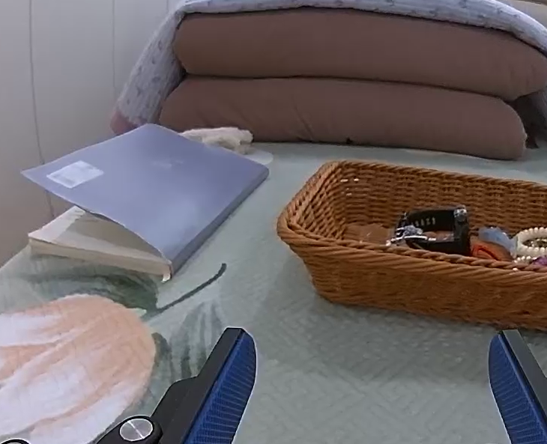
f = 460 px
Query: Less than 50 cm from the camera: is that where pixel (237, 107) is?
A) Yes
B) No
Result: B) No
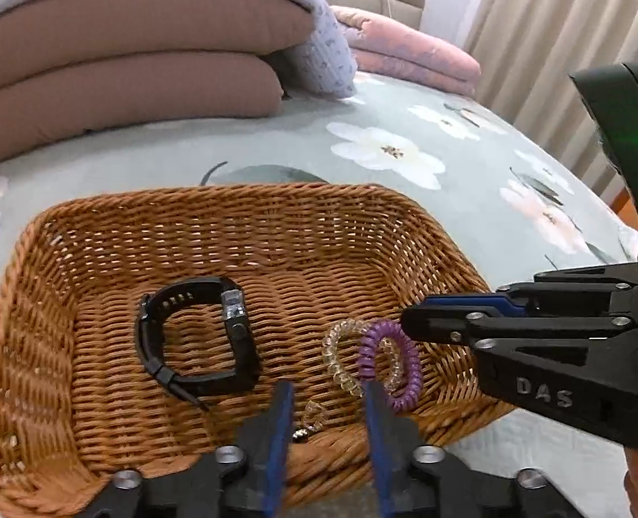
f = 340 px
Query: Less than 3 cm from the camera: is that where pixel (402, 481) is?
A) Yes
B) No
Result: B) No
